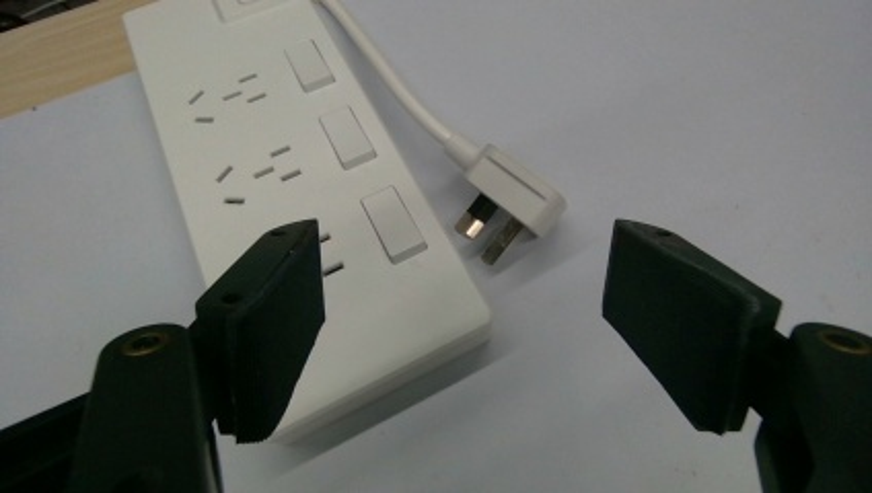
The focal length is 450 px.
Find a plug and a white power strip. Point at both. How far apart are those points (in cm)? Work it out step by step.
Plug: pixel (517, 192), depth ~ 15.9 cm
White power strip: pixel (282, 157), depth ~ 17.9 cm
Difference in the image plane ~ 9.2 cm
Depth difference = 17.9 - 15.9 = 2.0 cm
Straight-line distance = sqrt(difference in the image plane**2 + depth difference**2) = sqrt(9.2**2 + 2.0**2) = 9.4 cm
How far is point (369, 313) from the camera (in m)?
0.152
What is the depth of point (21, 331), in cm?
17.7
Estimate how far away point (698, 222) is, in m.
0.189
